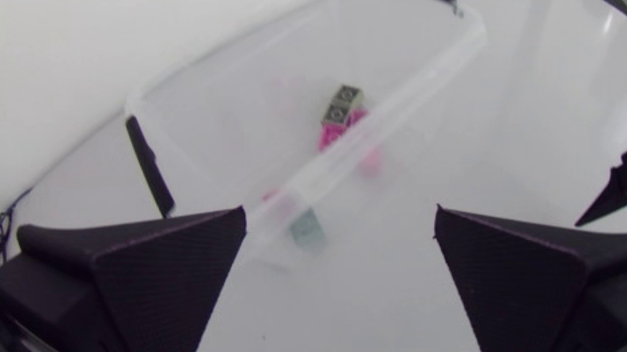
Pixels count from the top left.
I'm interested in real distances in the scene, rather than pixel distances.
The direct distance between the spot at <394, 273> and the spot at <139, 150> works out to 257 millimeters.
Between the spot at <212, 260> and the spot at <456, 344>, the distance is 272 millimeters.
Between the spot at <139, 150> and the spot at <394, 273>, the one closer to the camera is the spot at <139, 150>.
The range from the camera to the spot at <583, 89> is 343 millimeters.
Measured from the camera, the farther of the spot at <456, 344> and the spot at <278, 285> is the spot at <278, 285>.
In camera coordinates, the spot at <212, 260> has a depth of 86 millimeters.
